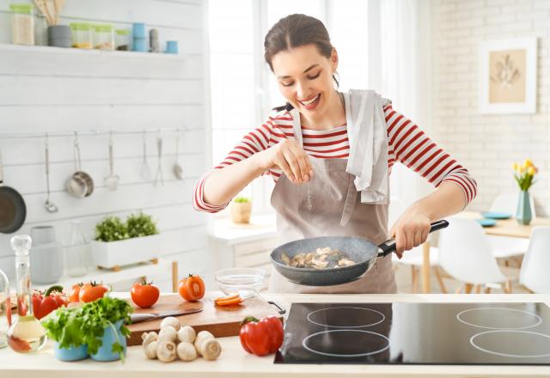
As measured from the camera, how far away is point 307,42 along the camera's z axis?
6.87 ft

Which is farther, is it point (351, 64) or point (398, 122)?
point (351, 64)

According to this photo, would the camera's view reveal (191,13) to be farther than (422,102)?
No

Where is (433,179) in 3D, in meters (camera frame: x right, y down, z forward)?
(0.52, -0.03, 2.22)

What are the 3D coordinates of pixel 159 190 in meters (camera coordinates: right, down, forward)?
(-0.70, 0.01, 4.11)

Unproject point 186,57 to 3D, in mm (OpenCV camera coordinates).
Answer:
(-529, -785, 4008)

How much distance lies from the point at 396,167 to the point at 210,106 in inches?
73.6

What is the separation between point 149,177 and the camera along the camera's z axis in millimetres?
4027

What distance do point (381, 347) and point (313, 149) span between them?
0.89 m

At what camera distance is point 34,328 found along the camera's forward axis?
64.7 inches

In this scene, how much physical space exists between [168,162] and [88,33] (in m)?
0.94

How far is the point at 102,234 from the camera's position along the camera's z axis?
363 cm

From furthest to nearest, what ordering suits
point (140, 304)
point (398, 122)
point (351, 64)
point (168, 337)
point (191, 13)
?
point (351, 64) > point (191, 13) > point (398, 122) > point (140, 304) > point (168, 337)

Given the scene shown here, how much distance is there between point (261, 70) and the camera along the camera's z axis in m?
4.95

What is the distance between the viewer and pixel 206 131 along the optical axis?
14.2ft

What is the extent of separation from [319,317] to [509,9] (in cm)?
430

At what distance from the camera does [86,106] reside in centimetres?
370

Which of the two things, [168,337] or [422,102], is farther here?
[422,102]

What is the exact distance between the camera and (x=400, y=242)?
1.88m

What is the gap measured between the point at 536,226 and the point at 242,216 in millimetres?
1927

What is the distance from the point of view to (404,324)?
5.87ft

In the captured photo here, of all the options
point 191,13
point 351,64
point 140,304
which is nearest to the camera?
point 140,304

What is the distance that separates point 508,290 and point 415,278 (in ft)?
2.55
